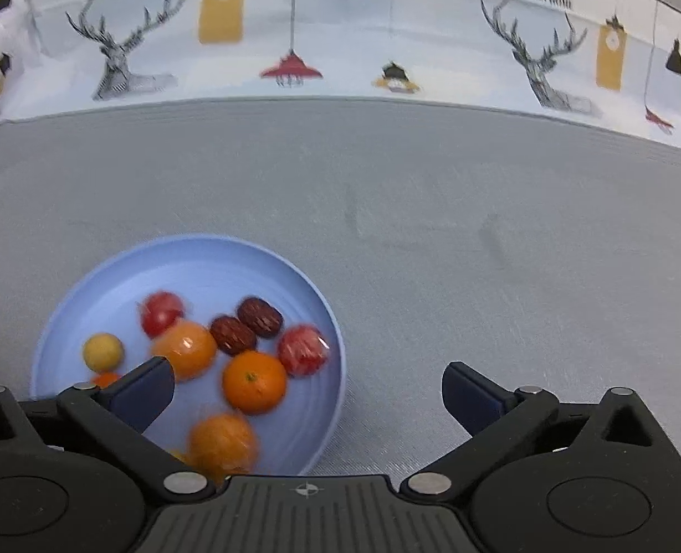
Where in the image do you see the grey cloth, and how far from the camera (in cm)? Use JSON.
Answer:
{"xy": [479, 255], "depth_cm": 32.2}

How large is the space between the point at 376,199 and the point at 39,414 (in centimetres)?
31.3

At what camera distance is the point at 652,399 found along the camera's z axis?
0.24 m

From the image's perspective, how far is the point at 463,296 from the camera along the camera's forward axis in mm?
296

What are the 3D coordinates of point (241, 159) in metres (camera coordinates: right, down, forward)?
(-0.093, -0.112, 0.380)

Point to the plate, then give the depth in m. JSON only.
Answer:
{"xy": [213, 255], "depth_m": 0.284}

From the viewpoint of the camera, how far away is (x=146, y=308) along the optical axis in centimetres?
24.6

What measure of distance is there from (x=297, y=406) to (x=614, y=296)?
0.27 m

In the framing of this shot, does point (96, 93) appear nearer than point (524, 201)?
No

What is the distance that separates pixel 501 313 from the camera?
288 mm

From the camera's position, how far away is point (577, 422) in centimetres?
8.0

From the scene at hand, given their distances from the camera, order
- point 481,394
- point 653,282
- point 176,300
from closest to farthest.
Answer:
point 481,394
point 176,300
point 653,282

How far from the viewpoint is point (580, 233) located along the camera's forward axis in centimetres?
34.6

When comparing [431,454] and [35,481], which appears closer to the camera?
[35,481]

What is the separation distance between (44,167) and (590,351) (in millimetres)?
552

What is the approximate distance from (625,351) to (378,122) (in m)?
0.33

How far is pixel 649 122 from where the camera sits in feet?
1.70

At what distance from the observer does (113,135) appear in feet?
1.33

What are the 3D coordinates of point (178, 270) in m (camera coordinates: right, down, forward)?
(-0.115, -0.004, 0.282)
